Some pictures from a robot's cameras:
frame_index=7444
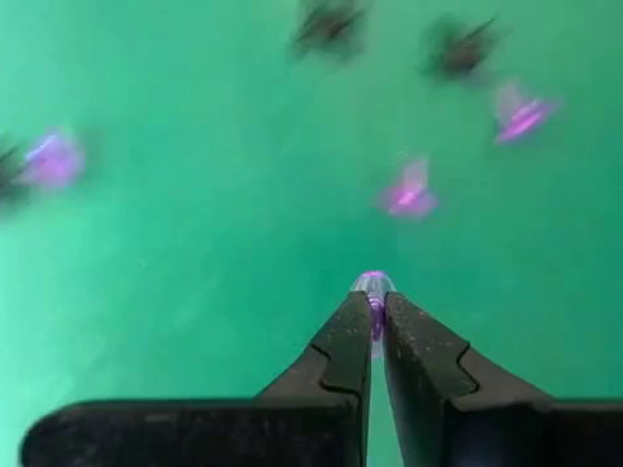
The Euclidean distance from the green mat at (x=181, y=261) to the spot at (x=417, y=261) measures 3.9 inches.
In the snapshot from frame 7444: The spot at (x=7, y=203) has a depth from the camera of 7.2 inches.
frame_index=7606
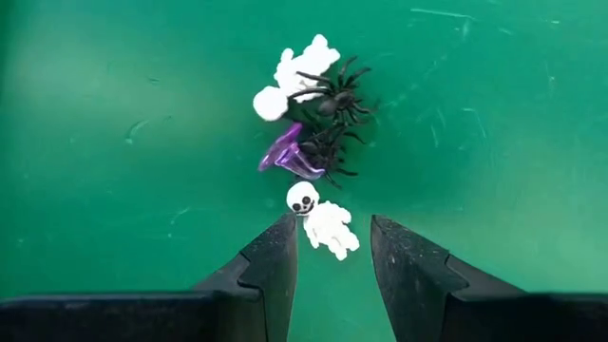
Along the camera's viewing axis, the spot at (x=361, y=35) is 4.4 inches out.
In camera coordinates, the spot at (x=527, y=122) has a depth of 4.5 inches.
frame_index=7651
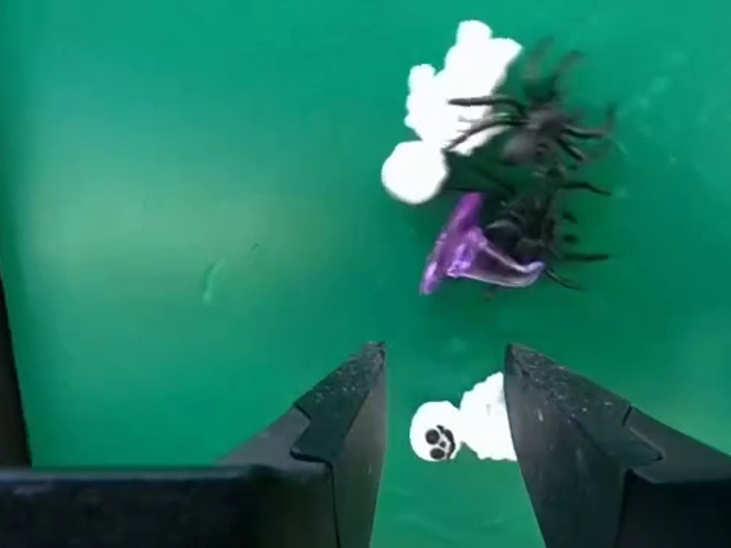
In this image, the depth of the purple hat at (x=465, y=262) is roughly 4.1 inches.
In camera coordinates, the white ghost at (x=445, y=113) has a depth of 3.7 inches.
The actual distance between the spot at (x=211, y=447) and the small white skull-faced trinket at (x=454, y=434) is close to 2.8 inches.
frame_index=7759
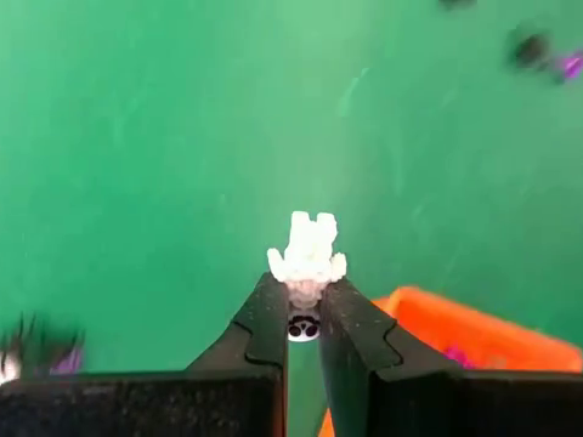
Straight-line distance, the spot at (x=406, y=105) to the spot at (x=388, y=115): 0.6 inches.
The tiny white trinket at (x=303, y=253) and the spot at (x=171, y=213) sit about 5.5 inches from each other.
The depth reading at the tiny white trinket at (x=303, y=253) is 4.0 inches.
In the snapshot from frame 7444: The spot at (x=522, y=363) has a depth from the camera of 6.7 inches.
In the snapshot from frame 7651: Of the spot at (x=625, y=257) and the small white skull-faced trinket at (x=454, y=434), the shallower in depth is the spot at (x=625, y=257).
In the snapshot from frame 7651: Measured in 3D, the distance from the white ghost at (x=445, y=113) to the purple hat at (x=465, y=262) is 1.2 inches.
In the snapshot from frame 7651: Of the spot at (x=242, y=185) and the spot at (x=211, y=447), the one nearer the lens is the spot at (x=242, y=185).
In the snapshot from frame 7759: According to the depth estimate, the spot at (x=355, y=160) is 9.8 inches from the camera.
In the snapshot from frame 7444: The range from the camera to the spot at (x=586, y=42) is 6.5 inches.
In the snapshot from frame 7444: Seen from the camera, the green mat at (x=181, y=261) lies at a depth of 7.1 inches.
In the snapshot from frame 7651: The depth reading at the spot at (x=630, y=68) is 3.6 inches.
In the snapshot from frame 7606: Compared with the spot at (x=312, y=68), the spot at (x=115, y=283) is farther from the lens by 1.7 inches.
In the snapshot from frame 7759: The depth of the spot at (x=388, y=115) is 10.0 inches.
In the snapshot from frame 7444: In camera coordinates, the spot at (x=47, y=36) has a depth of 7.2 inches.
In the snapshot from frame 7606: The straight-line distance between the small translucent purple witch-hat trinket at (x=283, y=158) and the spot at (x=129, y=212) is 3.1 inches.
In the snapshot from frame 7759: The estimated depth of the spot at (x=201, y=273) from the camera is 8.8 inches.
